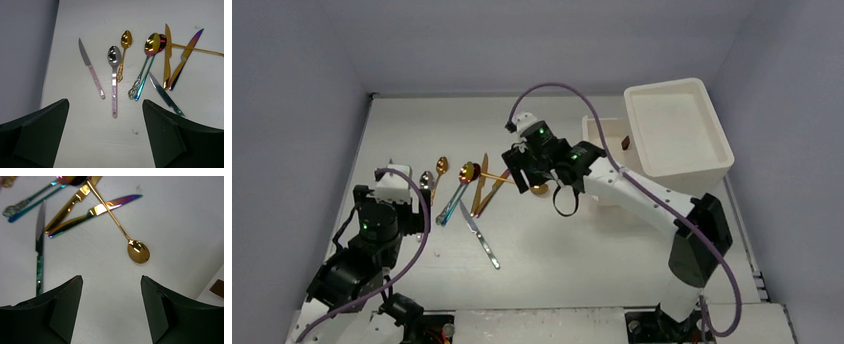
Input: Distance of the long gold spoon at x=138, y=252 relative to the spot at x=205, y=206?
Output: About 0.174m
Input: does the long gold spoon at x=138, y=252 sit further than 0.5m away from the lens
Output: Nope
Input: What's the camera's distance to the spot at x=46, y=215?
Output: About 0.295m
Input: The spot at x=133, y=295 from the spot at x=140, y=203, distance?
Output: About 0.199m
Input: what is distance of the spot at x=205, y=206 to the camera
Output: About 0.287m
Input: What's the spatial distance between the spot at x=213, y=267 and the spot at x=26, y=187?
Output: About 0.440m
